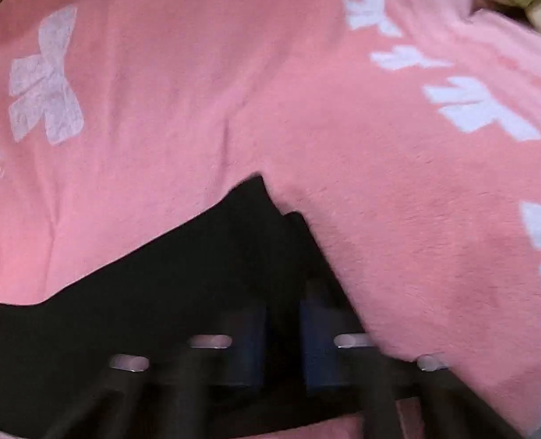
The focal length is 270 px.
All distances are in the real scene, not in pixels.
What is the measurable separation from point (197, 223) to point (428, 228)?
0.162 meters

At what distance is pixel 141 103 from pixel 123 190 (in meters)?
0.147

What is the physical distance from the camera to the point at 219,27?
0.336 metres

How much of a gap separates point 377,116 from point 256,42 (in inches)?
9.24

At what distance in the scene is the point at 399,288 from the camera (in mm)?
134

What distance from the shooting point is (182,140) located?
11.56 inches

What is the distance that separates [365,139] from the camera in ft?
0.677

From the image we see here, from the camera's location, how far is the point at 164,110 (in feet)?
1.094

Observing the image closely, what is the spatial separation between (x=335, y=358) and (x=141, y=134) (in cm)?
36.3

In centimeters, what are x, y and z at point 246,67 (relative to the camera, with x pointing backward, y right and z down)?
(-32.8, -3.4, -20.6)

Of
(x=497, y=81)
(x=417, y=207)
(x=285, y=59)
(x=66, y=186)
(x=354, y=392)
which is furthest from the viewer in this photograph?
(x=66, y=186)

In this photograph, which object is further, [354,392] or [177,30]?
[177,30]

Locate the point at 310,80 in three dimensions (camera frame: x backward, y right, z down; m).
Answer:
(-0.290, 0.045, -0.165)

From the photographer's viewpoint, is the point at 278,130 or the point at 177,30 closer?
the point at 278,130

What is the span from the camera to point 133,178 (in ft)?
0.966

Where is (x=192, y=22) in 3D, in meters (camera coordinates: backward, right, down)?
(-0.334, -0.126, -0.308)

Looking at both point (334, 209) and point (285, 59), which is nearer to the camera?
point (334, 209)

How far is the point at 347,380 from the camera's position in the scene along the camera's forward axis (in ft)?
0.216

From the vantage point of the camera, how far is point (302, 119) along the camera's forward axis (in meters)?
0.250

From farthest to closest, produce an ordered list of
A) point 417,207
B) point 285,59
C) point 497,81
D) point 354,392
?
point 285,59 → point 497,81 → point 417,207 → point 354,392

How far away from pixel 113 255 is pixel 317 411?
0.218 meters

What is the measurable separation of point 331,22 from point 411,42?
128 mm

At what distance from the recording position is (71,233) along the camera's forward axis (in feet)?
1.091
